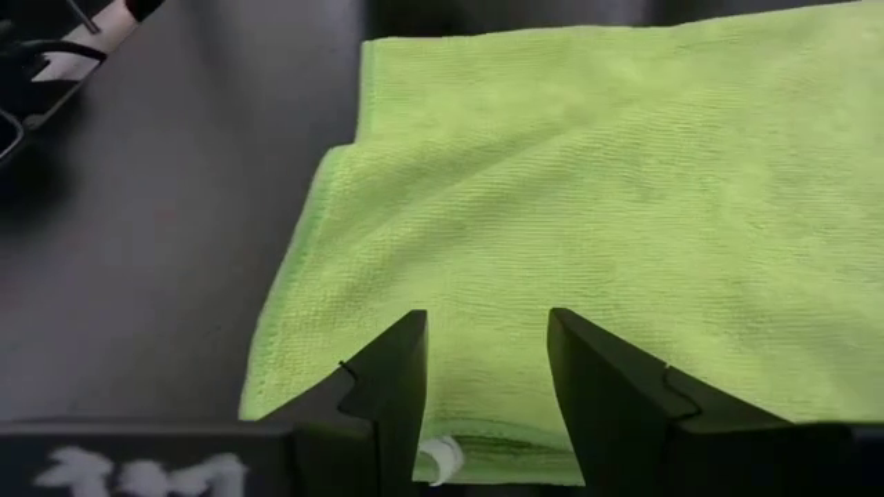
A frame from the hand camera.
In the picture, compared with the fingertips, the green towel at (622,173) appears higher.
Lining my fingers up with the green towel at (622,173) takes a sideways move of 5.4 centimetres to the right.
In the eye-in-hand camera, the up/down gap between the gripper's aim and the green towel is 2.5 centimetres up.
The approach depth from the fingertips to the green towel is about 6.6 centimetres.
